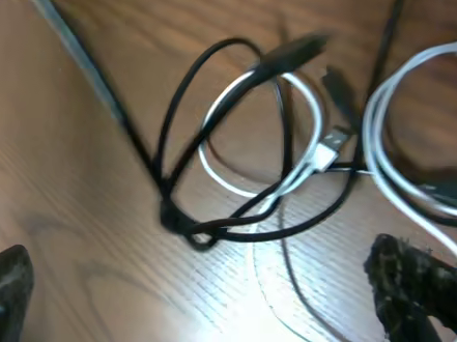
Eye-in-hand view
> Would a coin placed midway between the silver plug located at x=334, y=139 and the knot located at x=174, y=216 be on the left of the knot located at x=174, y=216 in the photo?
No
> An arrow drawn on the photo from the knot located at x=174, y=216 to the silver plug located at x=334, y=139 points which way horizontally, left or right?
Right
